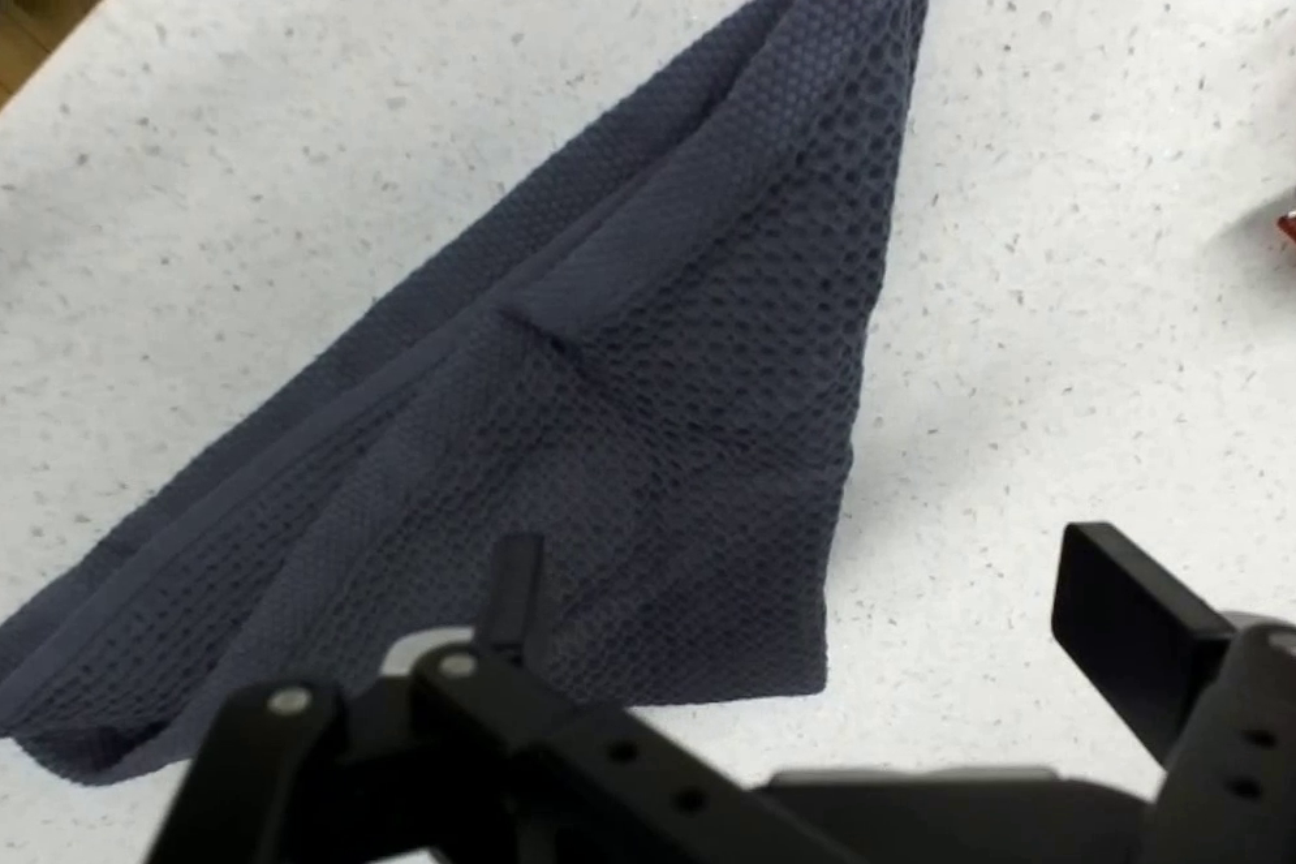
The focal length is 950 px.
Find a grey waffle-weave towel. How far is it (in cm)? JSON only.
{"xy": [589, 392], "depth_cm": 24.4}
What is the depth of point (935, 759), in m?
0.363
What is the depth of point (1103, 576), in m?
0.144
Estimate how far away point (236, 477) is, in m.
0.251
